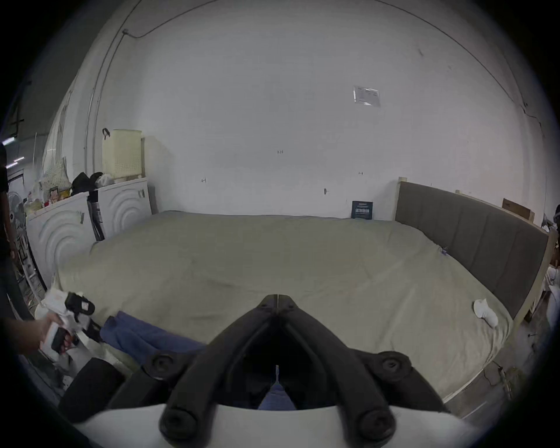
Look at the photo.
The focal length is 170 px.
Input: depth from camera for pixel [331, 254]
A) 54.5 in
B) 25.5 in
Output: B)
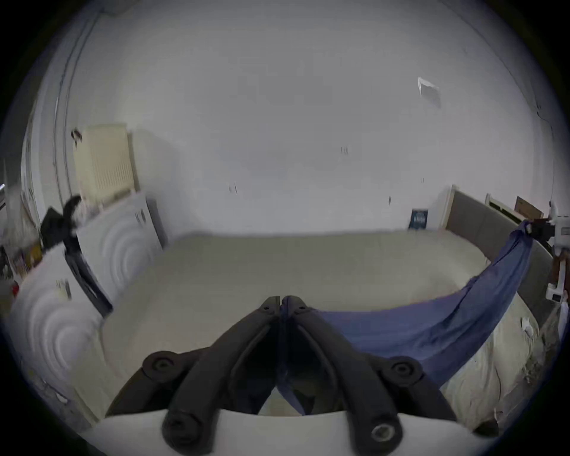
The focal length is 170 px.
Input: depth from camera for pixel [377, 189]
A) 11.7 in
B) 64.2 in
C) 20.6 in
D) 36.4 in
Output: D)
